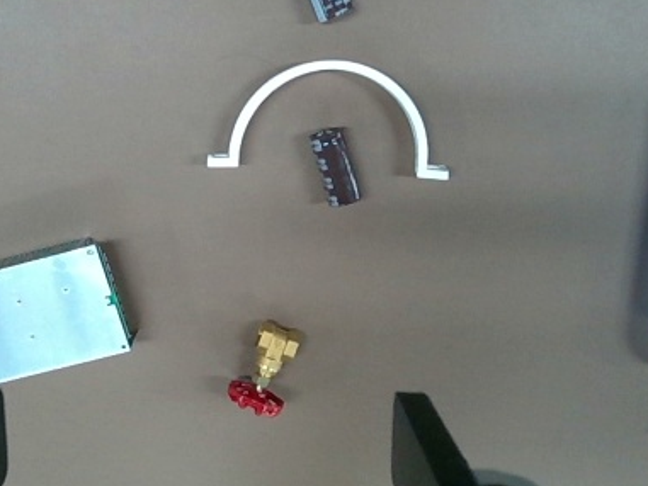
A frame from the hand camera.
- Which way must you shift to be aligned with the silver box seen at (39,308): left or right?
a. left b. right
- a. left
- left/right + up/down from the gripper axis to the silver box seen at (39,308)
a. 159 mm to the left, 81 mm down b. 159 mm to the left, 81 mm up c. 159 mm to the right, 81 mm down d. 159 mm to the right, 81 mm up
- a. 159 mm to the left, 81 mm down
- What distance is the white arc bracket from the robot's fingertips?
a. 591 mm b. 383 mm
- b. 383 mm
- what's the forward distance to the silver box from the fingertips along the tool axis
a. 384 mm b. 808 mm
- a. 384 mm
